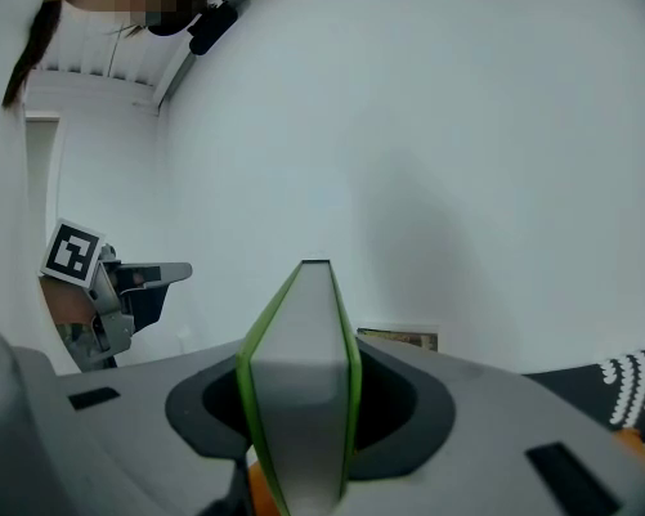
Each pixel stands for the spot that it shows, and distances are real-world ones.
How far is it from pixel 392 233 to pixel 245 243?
61.5 centimetres

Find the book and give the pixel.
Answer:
[305, 319]

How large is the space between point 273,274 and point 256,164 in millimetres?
453

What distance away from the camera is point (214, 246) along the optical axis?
0.975m

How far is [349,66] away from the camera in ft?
1.443

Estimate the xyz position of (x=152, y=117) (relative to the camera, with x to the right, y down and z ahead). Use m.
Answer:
(-1.685, -1.392, 1.252)

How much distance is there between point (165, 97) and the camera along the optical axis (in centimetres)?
123.5

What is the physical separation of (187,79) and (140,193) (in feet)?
3.581

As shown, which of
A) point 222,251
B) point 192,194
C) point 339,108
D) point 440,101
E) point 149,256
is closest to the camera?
point 440,101

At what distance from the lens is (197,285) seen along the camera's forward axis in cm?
119.1

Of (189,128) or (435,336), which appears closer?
(435,336)

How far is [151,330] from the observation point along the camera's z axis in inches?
51.10

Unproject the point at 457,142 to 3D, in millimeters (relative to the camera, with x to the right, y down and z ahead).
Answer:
(314, -258, 357)

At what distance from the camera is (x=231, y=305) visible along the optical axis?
972 millimetres

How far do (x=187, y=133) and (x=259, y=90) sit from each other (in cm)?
83.4

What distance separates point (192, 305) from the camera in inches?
51.92

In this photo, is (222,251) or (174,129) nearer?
(222,251)

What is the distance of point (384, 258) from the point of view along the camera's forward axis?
505 mm
